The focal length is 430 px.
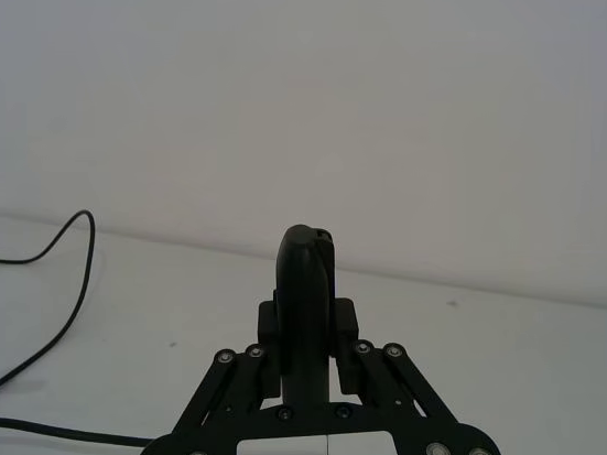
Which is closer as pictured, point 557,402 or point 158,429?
point 158,429

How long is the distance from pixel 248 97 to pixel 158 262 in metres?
0.20

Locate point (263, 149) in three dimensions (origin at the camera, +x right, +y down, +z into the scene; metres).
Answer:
(-0.044, -0.086, 0.476)

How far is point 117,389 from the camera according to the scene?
31.6cm

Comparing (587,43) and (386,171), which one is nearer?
(587,43)

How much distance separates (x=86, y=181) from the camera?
21.89 inches

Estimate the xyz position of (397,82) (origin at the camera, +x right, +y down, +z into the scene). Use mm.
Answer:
(88, -138, 410)

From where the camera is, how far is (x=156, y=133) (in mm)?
498

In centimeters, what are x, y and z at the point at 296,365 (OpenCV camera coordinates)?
(-0.2, 4.9, 15.4)

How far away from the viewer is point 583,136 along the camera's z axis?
0.39 meters

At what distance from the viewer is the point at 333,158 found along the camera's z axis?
18.13 inches

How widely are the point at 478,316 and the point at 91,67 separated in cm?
49.4

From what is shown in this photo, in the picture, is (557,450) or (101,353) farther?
(101,353)

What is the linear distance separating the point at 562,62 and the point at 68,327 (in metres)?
0.48

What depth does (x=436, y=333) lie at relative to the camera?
395 millimetres

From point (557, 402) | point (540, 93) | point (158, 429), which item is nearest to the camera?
point (158, 429)

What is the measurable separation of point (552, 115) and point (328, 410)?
15.08 inches

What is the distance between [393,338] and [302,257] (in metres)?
0.27

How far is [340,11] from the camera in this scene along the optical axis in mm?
394

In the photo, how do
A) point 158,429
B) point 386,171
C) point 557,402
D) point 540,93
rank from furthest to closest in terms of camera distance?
point 386,171
point 540,93
point 557,402
point 158,429

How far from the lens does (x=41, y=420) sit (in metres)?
0.29

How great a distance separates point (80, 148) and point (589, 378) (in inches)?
23.20

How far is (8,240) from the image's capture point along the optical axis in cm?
50.8
